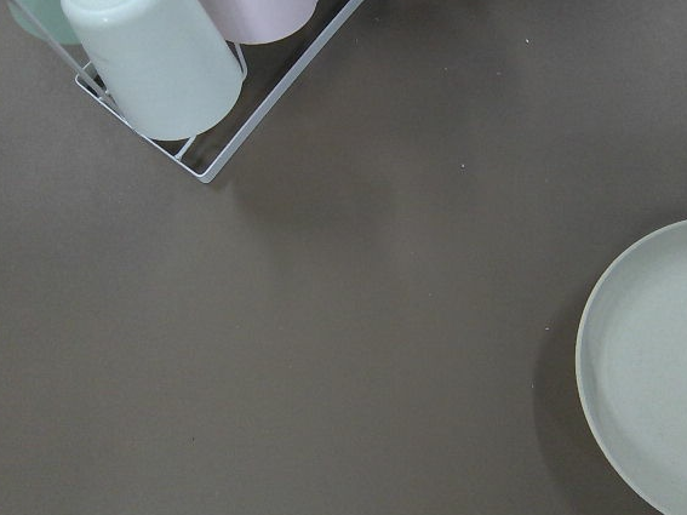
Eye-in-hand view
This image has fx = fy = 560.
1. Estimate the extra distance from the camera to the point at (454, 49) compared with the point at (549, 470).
About 6.5 centimetres.
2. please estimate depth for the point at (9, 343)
About 40.0 centimetres.
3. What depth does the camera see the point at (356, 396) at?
About 37.5 centimetres.
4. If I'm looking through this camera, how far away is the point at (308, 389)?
About 37.8 centimetres.
